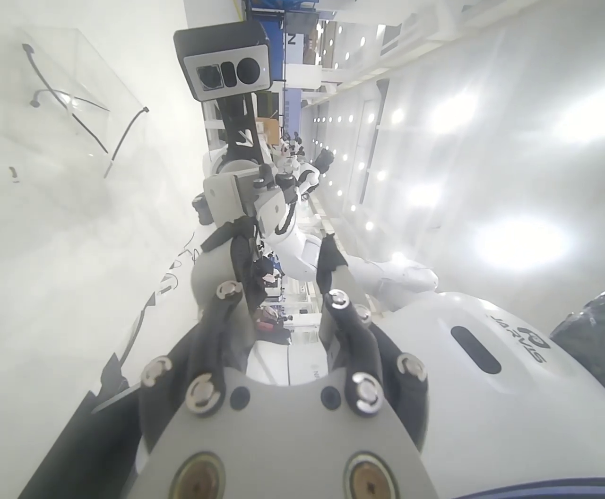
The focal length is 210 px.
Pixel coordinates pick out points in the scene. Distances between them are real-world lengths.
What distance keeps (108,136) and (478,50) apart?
5788mm

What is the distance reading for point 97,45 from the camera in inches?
9.52

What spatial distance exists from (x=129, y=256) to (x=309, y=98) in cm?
774.1

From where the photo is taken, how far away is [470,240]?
3808 mm

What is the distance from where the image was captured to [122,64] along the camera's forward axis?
0.926 ft

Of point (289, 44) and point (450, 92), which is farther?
point (289, 44)

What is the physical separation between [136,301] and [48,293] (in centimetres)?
12.6

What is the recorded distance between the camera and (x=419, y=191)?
4.572 m

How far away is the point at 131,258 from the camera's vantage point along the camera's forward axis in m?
0.296

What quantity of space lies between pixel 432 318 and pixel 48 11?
0.583 metres

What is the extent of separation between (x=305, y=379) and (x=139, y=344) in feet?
4.561

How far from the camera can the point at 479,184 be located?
3660 millimetres

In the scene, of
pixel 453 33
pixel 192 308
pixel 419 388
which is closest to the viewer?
pixel 419 388

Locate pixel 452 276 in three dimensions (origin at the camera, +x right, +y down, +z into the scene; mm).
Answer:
(3123, 558, 4087)

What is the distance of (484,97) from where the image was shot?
140.82 inches

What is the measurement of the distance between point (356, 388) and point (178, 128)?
54.4 centimetres

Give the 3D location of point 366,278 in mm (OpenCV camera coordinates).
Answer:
(188, 76, 523)

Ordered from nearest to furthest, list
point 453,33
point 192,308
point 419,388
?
point 419,388 < point 192,308 < point 453,33

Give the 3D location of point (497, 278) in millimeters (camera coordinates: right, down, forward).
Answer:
(3423, 501, 3494)

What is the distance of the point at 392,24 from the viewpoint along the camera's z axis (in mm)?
4356

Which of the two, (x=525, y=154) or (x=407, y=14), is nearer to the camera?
(x=525, y=154)

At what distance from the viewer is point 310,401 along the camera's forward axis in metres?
0.057
